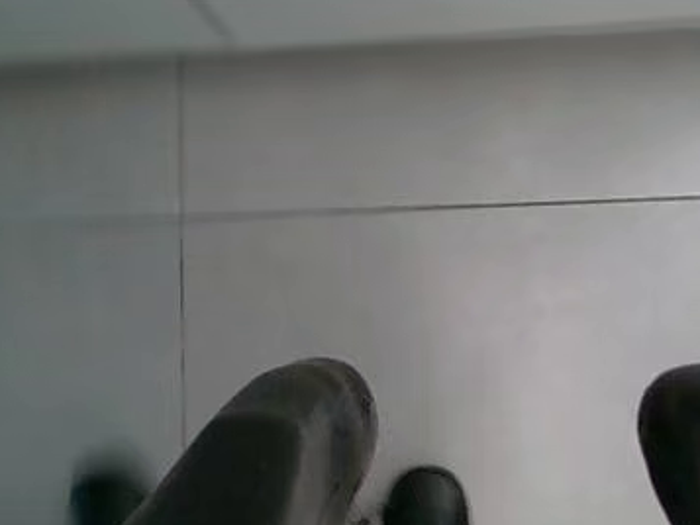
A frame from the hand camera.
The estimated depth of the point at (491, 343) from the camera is 62.2 centimeters.
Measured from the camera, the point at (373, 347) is 63.6 centimeters away.
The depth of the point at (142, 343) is 67.8 centimeters.
